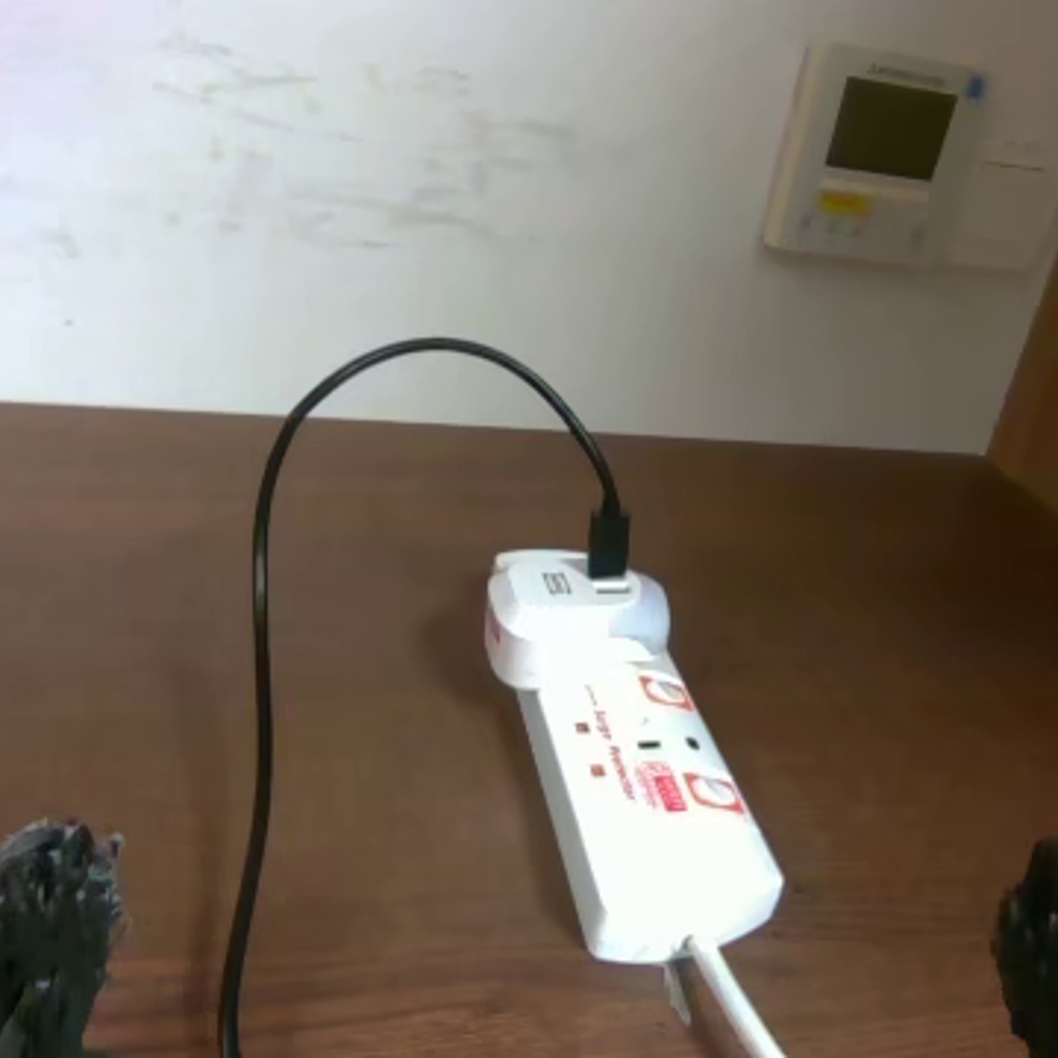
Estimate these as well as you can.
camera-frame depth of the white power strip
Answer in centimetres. 30.1 cm
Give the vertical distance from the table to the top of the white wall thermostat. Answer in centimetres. 25.8 cm
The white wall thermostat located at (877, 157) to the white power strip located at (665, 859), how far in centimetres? 50.1 cm
